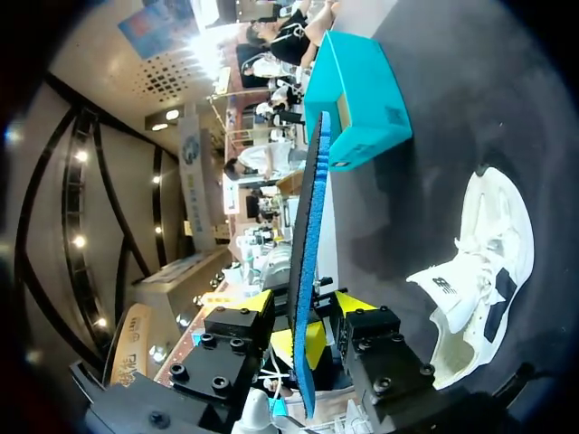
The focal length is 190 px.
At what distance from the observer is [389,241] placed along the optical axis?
45.2 cm

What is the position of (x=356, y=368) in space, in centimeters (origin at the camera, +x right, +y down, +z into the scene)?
(2.2, 5.9, 5.7)

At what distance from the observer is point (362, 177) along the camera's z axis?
0.565m

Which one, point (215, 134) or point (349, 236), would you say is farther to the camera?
point (215, 134)

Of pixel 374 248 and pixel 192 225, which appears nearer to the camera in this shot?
pixel 374 248

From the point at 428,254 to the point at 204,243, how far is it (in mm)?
8017

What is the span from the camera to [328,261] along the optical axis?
1.373m

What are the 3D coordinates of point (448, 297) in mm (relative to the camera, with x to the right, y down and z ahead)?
(109, 56, 103)

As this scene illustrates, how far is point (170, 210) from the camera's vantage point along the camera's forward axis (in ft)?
21.492

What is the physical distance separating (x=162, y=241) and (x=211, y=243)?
2123mm

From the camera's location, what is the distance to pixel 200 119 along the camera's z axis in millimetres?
5376

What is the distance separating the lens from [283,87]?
144.65 inches

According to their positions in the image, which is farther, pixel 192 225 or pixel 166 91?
pixel 192 225

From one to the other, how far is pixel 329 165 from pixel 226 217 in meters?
6.924

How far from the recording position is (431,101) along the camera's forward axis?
22.8cm

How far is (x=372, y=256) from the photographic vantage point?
55.3 cm

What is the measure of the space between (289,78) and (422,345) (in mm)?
5091

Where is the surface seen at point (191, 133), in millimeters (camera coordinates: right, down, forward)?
(-3987, -3205, 5451)

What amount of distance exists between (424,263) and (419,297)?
3.21 inches

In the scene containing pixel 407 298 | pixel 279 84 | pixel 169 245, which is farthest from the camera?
pixel 169 245

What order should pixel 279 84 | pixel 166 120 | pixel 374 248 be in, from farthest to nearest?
pixel 166 120 > pixel 279 84 > pixel 374 248

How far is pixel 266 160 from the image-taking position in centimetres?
190.0

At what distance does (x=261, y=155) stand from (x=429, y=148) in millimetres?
1842
